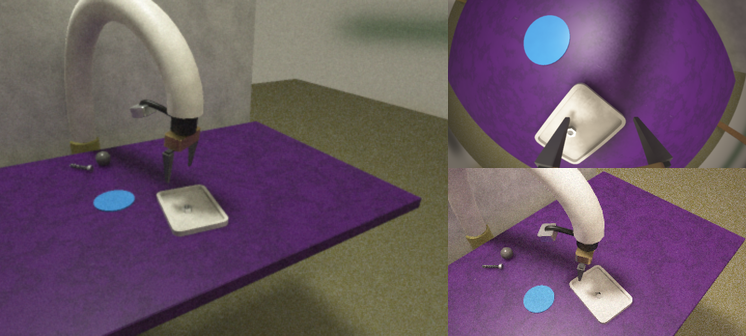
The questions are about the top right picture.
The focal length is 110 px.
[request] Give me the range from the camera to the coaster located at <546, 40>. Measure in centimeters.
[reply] roughly 17.0 cm
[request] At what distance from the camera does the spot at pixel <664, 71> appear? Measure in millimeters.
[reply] roughly 194 mm
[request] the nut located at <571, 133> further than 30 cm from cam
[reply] no
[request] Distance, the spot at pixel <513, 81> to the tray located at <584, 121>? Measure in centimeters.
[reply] roughly 16.6 cm
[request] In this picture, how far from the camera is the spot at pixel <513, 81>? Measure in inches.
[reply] roughly 7.3 in
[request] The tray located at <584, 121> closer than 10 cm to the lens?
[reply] no
